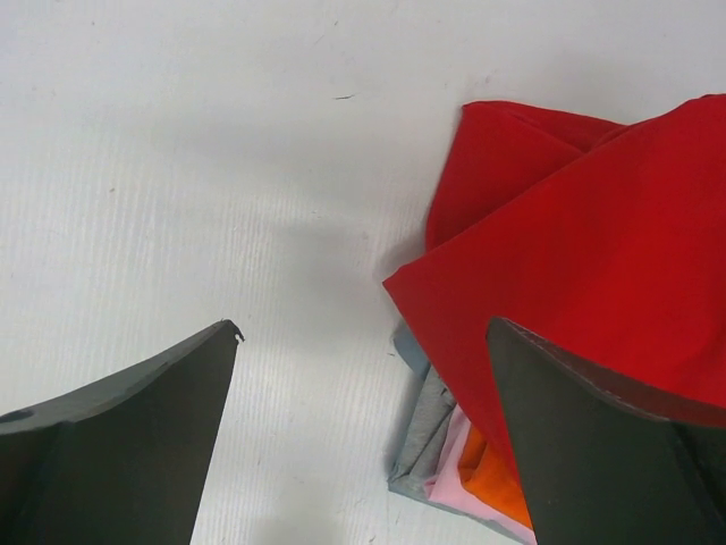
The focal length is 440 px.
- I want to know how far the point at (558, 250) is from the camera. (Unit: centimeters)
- ~21.9 cm
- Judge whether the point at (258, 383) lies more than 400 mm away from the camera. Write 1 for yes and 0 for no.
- 0
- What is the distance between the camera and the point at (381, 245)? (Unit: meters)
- ~0.299 m
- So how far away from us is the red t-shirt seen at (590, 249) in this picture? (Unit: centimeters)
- ~21.1 cm
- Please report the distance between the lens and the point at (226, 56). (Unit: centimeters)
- ~27.7 cm
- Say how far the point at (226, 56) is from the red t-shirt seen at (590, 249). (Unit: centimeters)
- ~24.2 cm
